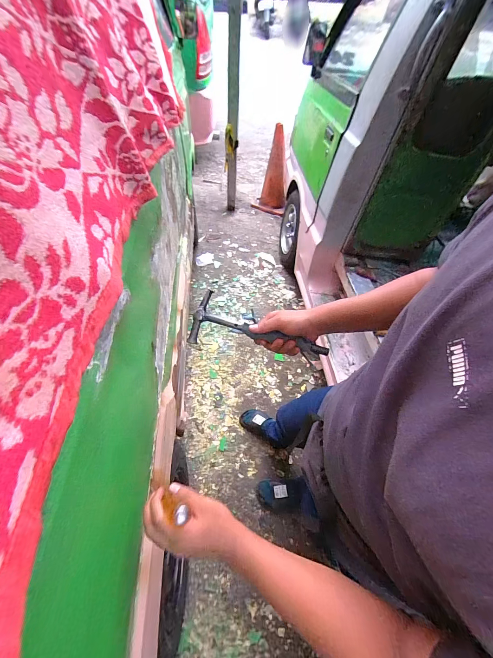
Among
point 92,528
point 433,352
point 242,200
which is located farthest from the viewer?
point 242,200

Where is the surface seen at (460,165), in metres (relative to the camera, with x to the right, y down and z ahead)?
(0.852, -0.649, 1.070)

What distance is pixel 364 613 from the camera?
0.942 ft

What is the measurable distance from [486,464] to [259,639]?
119.0 cm

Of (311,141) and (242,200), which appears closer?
(311,141)

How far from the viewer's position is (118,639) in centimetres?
38.5

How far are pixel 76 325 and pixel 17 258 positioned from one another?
77mm

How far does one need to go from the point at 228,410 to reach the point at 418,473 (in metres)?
1.180

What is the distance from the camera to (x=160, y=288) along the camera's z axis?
64.9 centimetres

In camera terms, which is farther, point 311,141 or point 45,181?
point 311,141

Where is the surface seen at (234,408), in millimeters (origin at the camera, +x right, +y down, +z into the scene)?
(-61, 395, 1336)

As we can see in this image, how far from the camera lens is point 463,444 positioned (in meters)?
0.184

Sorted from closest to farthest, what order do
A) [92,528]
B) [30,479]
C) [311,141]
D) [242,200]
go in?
[30,479]
[92,528]
[311,141]
[242,200]

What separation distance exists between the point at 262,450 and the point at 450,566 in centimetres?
113.3

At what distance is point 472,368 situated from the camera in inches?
7.64

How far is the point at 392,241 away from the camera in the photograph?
4.257ft

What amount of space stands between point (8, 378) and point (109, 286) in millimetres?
162

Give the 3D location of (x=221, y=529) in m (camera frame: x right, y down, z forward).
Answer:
(-0.033, 0.264, 0.356)

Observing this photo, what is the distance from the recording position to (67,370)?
0.815 ft

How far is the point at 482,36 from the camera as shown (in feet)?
2.667

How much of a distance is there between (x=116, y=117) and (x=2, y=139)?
0.254 m

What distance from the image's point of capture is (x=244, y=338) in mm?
1558

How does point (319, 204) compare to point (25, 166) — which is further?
point (319, 204)
